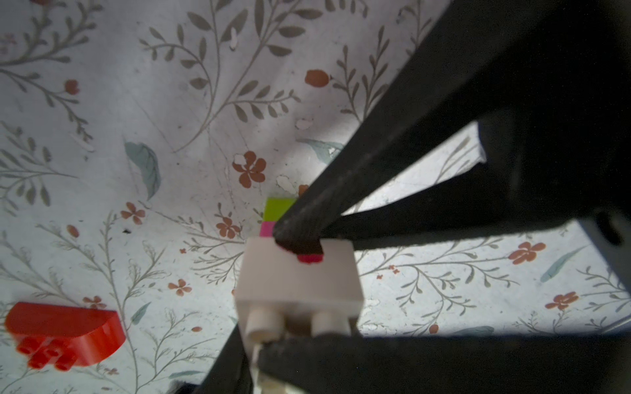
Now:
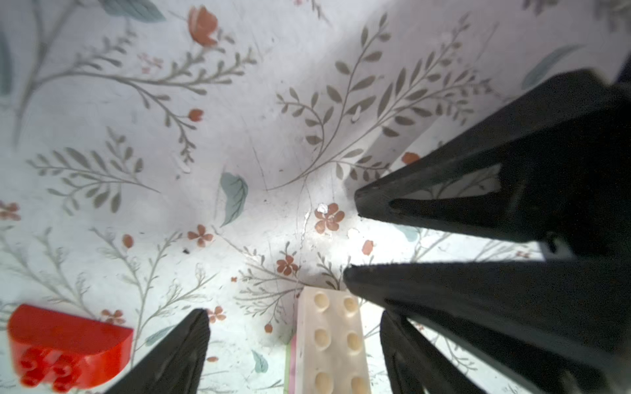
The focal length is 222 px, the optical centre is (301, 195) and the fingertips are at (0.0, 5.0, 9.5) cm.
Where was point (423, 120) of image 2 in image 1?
[314, 24]
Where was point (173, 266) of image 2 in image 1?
[122, 247]
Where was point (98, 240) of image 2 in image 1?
[48, 235]
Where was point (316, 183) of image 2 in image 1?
[222, 132]
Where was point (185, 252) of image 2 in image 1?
[127, 232]
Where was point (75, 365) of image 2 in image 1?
[68, 347]
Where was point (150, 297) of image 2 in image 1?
[117, 280]
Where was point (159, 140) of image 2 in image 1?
[51, 123]
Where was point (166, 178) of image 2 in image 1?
[76, 161]
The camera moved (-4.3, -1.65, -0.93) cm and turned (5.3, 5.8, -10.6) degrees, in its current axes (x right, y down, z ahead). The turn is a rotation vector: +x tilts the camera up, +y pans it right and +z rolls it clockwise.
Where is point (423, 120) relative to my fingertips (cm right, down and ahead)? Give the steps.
In image 1: (314, 24)
Lens distortion: small
Without the rotation = (314, 24) rotated by (-5.3, -5.8, 10.6) degrees = (319, 58)
Disparity in x = 319 - 423 = -104 px
Pixels from centre = 319 - 301 = 18 px
Depth = (focal length * move right - pixels from centre * move ahead) / disparity = (222 * (-4.3) - 18 * (-0.93)) / (-104) = (-954.6 - (-16.74)) / (-104) = -937.86 / (-104) = 9.0 cm
Right of the camera ~ 5.0 cm
Down from the camera ~ -2.9 cm
Offset = (right, down, depth) - fingertips = (5.0, -2.9, 9.0) - (0.0, 5.0, 9.5) = (5.0, -7.9, -0.5) cm
Would the fingertips close on that exact spot? no
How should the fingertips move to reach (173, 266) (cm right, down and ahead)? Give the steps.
In image 1: (122, 247)
Lens distortion: small
Without the rotation = (122, 247) rotated by (-5.3, -5.8, 10.6) degrees = (68, 235)
Disparity in x = 68 - 173 = -105 px
Pixels from centre = 68 - 301 = -233 px
Depth = (focal length * move right - pixels from centre * move ahead) / disparity = (222 * (-4.3) - (-233) * (-0.93)) / (-105) = (-954.6 - 216.69) / (-105) = -1171.29 / (-105) = 11.2 cm
Right of the camera ~ -6.5 cm
Down from the camera ~ 3.3 cm
Offset = (right, down, depth) - fingertips = (-6.5, 3.3, 11.2) - (0.0, 5.0, 9.5) = (-6.5, -1.7, 1.7) cm
Would the fingertips close on that exact spot? no
